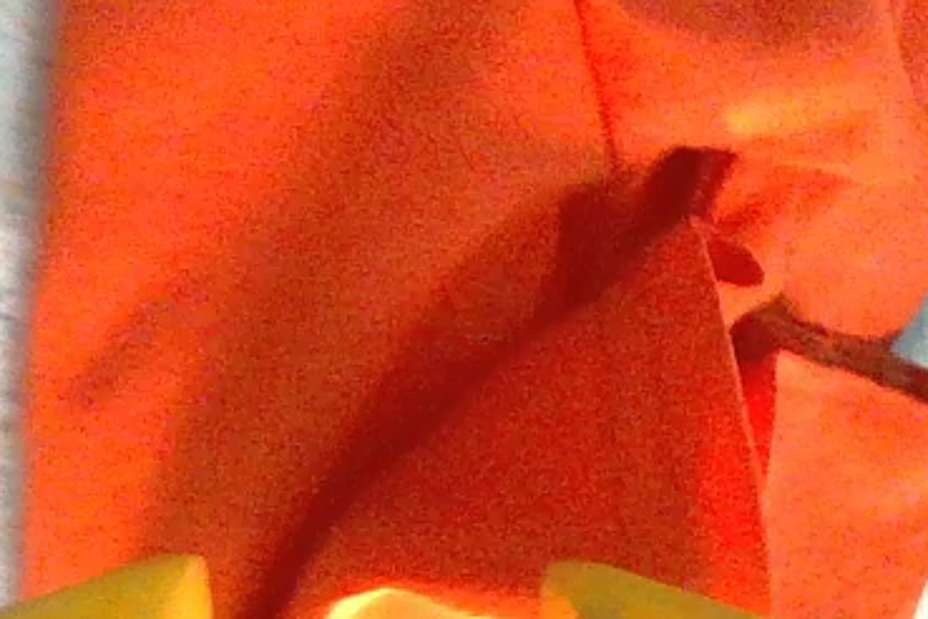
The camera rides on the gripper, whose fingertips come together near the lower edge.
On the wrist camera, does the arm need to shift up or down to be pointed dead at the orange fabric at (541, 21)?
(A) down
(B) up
(B) up
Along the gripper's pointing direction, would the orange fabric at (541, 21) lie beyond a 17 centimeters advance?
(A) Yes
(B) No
(B) No
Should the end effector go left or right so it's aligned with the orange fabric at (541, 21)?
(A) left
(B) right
(B) right
